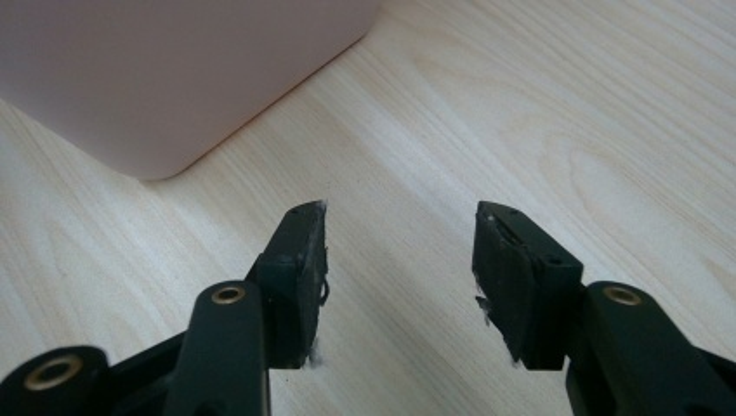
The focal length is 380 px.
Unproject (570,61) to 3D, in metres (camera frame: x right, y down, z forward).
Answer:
(0.102, -0.074, 0.189)

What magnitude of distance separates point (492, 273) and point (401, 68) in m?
0.127

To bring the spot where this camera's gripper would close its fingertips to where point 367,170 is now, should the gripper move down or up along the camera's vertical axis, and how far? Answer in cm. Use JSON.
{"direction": "up", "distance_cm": 2.3}

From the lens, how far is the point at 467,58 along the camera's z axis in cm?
18.8

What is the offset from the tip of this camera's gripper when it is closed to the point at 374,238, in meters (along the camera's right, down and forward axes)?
(-0.006, 0.006, 0.044)

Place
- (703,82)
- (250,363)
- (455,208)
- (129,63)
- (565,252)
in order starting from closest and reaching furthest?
(250,363), (565,252), (129,63), (455,208), (703,82)

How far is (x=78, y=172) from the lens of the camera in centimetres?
16.5

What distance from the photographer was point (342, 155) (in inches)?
6.67

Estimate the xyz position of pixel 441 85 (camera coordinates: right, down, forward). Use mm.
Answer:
(36, -59, 183)

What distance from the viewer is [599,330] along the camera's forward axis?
0.203ft

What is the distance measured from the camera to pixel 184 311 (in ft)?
0.480

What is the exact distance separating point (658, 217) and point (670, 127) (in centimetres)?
4.8

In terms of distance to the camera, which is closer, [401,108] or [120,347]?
[120,347]

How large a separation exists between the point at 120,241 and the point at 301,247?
11.7 centimetres

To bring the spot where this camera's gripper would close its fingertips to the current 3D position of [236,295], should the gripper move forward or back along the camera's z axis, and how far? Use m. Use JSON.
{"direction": "back", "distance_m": 0.043}

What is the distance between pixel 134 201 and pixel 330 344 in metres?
0.103

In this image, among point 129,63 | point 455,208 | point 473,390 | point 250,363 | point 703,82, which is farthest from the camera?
point 703,82

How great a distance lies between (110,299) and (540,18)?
9.51 inches

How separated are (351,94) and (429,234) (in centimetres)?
7.7

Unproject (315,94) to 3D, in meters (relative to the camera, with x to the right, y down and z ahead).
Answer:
(-0.025, -0.054, 0.180)

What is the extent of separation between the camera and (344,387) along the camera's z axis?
5.43 inches

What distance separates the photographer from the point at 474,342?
14.4cm

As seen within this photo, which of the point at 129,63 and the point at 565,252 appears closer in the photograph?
the point at 565,252

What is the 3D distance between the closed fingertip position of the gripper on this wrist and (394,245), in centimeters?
4.4

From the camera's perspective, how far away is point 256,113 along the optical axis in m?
0.169

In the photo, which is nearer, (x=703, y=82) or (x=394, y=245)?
(x=394, y=245)

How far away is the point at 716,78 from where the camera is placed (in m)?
0.187
